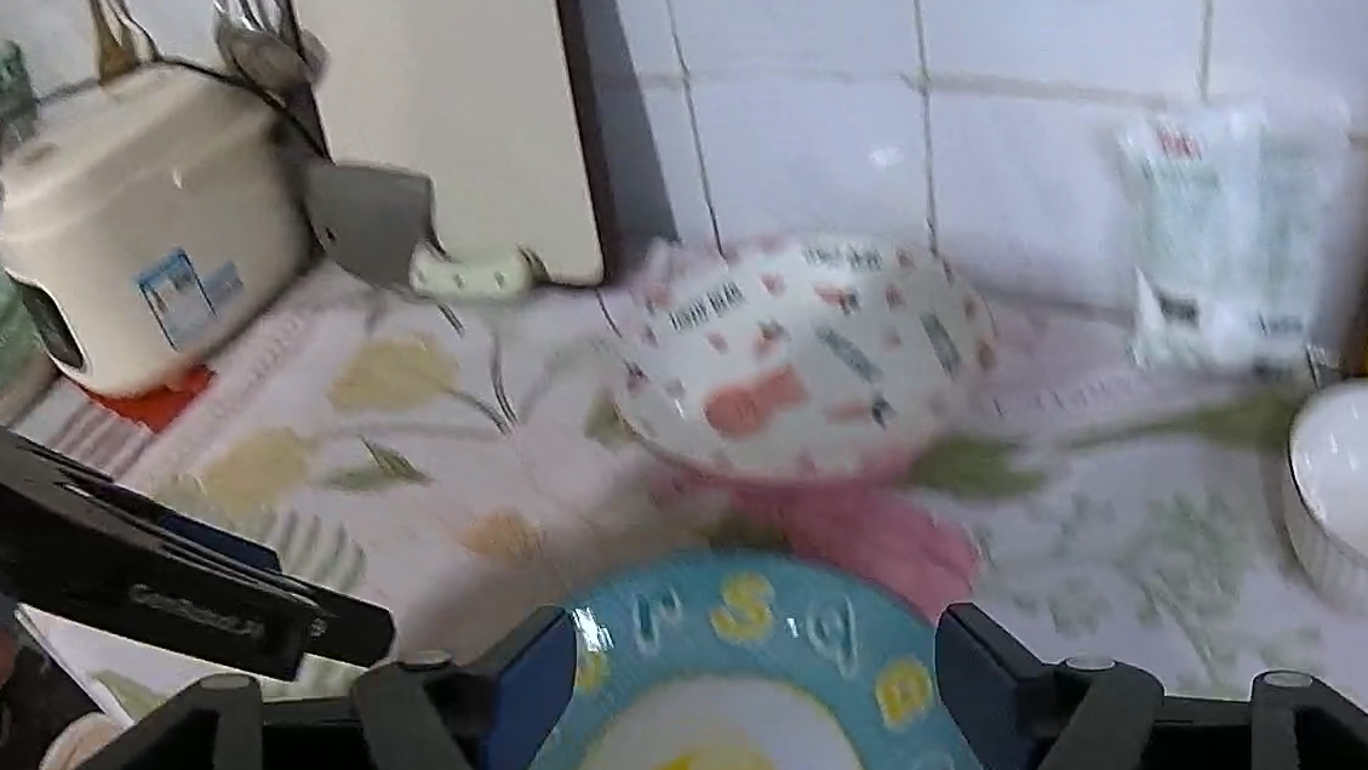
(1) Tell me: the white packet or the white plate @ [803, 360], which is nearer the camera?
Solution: the white packet
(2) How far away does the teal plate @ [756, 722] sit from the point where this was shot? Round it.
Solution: around 31 cm
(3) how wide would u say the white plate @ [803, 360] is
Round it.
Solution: around 19 cm
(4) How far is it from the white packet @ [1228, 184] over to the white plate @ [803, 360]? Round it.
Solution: around 24 cm
